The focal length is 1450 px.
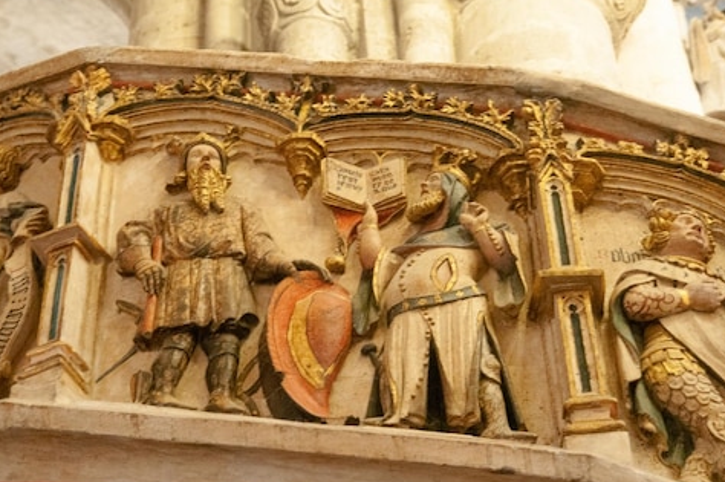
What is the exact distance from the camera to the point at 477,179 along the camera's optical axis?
5001mm

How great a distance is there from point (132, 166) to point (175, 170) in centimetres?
16

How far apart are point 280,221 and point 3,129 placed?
1.17m

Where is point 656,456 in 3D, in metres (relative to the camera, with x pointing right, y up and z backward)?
(0.87, -0.64, -4.32)

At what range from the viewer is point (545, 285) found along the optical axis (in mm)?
4549

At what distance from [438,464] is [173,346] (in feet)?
3.32

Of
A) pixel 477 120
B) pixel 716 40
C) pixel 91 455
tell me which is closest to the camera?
pixel 91 455

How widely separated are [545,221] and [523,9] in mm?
2504

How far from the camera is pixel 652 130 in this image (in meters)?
5.13

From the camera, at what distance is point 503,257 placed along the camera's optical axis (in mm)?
4703

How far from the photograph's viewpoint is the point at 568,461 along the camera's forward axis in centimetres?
400

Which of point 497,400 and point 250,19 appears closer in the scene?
point 497,400

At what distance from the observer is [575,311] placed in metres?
4.50

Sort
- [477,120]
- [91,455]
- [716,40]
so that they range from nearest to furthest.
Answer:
[91,455] < [477,120] < [716,40]

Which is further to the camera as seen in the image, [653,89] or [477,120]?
[653,89]

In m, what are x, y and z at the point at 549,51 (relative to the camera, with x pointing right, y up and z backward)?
(0.87, 0.88, -6.79)

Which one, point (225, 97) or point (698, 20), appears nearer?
point (225, 97)

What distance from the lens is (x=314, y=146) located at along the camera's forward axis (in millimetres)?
5055

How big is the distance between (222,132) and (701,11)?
648 cm

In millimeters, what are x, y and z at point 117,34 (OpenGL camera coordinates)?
(-1933, 1626, -11363)

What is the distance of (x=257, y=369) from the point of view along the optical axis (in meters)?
4.57

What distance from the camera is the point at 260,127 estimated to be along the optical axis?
5.18m

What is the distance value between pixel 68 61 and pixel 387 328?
1665 mm
